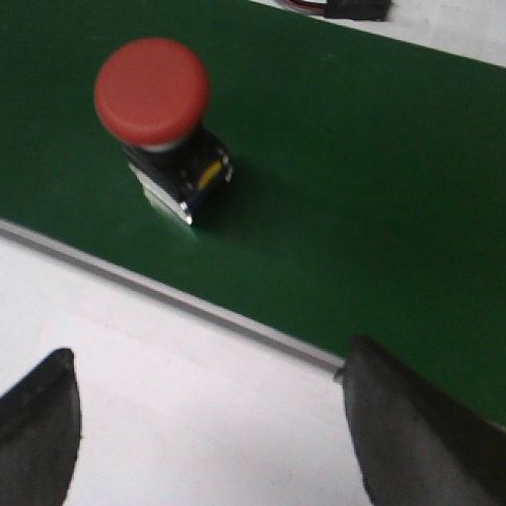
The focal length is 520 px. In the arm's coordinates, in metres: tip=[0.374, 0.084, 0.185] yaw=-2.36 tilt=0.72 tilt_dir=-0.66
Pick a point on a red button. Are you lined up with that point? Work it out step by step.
Red button: pixel (151, 89)
Going straight down, the gripper lands at: (253, 410)
Offset right in the picture ≈ -0.020 m
Offset up in the picture ≈ 0.089 m
Picture right, in the arm's axes = (cos(yaw), sin(yaw)) = (cos(-2.36), sin(-2.36)) = (-0.710, -0.704)
Picture up, in the arm's axes = (-sin(yaw), cos(yaw)) = (0.704, -0.710)
Move = offset right × picture right + offset up × picture up = -0.020 × (-0.710, -0.704) + 0.089 × (0.704, -0.710) = (0.077, -0.049) m
Target = tip + move = (0.374, 0.084) + (0.077, -0.049) = (0.451, 0.035) m
Length of the move = √(0.077² + (-0.049)²) = 0.091 m
Lined up (within 0.02 m)? 0.091 ≥ 0.02, so no
